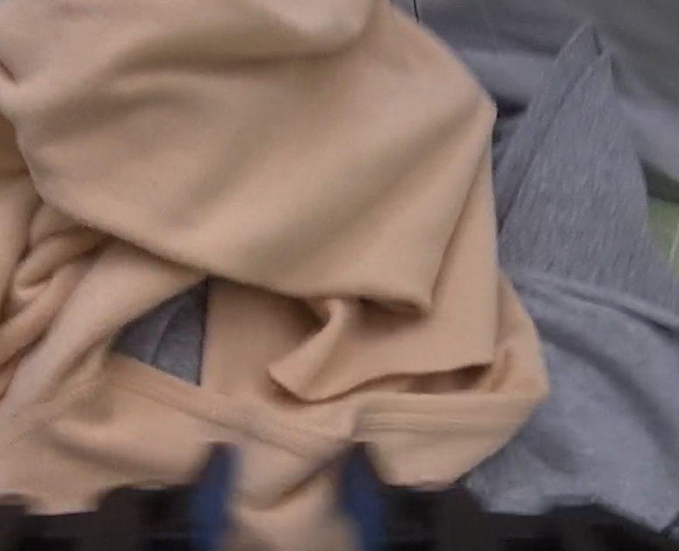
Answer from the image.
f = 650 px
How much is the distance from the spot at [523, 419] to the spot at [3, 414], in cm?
14.2 cm
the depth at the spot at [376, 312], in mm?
186 mm
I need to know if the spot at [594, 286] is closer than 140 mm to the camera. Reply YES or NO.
NO
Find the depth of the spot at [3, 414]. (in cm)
15.2 cm
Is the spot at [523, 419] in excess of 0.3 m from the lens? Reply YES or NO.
NO
